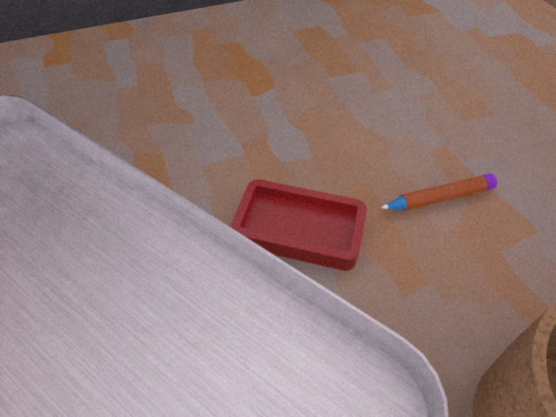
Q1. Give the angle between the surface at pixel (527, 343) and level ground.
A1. 89°

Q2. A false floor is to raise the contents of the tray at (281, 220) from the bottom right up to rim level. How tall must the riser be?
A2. 0.8 cm

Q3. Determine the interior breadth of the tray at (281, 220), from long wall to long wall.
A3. 3.7 cm

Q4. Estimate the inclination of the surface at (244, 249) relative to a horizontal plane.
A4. 90°

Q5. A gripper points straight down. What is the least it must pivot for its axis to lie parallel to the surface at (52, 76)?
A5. 90°

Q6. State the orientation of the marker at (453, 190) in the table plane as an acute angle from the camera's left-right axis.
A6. 16°

